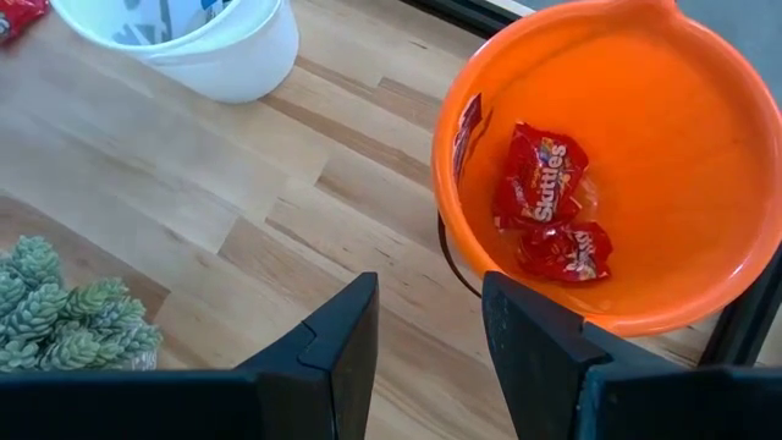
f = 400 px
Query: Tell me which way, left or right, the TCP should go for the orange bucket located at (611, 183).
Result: right
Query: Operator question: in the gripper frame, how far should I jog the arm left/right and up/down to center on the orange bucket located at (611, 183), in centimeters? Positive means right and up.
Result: (14.8, -2.3)
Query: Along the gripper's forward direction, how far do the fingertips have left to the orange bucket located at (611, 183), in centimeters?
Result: 19.0
